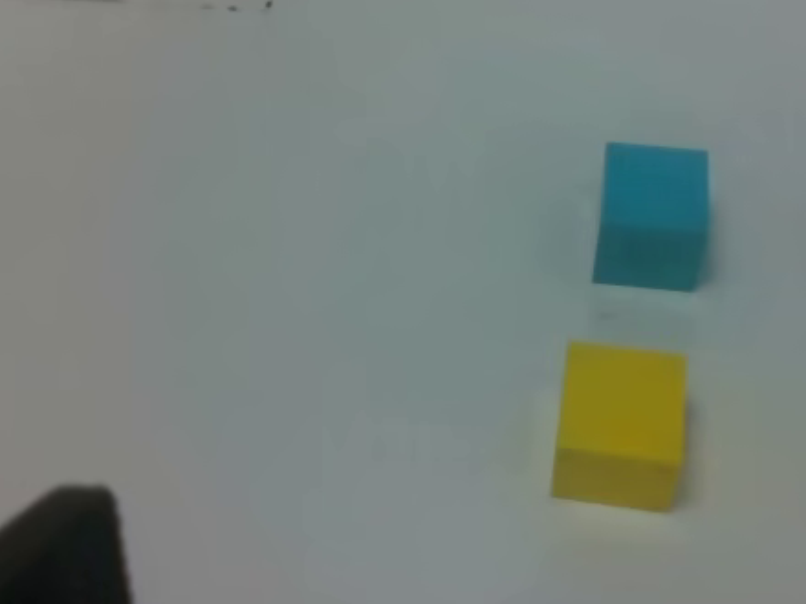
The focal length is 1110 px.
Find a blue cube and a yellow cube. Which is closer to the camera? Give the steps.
Blue cube: pixel (649, 216), depth: about 40.5 cm
Yellow cube: pixel (621, 425), depth: about 35.3 cm
Comparison: 35.3 < 40.5
Closer: yellow cube
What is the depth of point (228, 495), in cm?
37.2
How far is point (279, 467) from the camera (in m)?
0.379
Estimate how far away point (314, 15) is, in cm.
52.8
